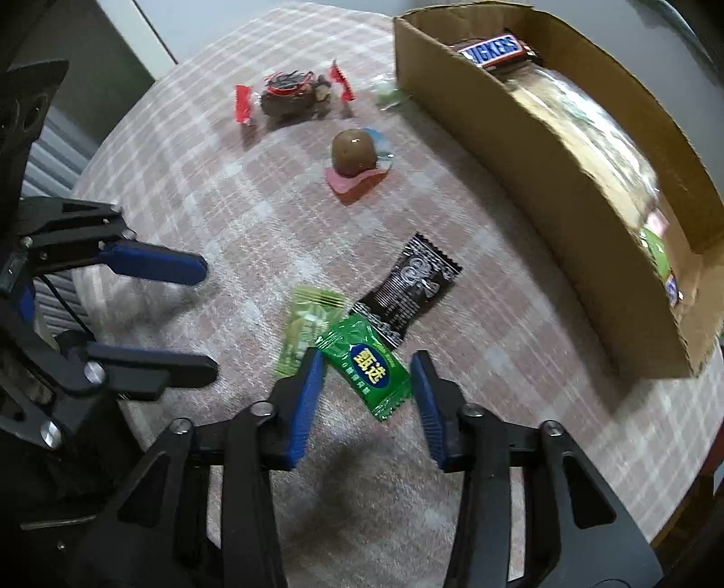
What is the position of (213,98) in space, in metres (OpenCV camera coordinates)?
(-0.146, -0.183, 0.197)

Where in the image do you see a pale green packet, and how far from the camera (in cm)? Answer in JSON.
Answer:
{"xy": [306, 328], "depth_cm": 12.6}

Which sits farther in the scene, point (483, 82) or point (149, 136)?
point (149, 136)

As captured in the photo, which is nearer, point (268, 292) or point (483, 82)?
point (483, 82)

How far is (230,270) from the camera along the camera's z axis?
146 millimetres

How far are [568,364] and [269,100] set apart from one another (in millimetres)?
243

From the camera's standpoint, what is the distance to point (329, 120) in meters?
0.167

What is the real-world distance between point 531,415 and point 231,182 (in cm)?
22.5

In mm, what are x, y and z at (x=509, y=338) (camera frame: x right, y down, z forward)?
(72, 26, 123)

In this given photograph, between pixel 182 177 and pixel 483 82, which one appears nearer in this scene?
pixel 483 82

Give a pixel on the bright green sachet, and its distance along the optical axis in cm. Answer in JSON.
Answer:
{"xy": [364, 373], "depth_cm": 11.7}

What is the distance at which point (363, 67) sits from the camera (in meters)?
0.181

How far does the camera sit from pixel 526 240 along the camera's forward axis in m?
0.133

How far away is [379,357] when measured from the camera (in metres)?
0.119

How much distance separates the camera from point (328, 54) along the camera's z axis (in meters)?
0.191

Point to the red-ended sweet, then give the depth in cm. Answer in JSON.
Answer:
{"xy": [292, 95], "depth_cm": 14.9}

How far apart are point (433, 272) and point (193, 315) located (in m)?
0.135

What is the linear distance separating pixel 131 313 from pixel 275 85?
188 mm

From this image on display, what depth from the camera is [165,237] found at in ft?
0.519

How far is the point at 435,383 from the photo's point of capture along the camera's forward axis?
0.094 metres

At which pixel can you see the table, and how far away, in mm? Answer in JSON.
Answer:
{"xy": [521, 407], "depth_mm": 114}

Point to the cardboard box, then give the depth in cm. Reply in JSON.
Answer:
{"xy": [543, 172], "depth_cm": 9.8}

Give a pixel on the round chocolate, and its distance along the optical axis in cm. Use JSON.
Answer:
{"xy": [353, 152], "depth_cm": 14.3}
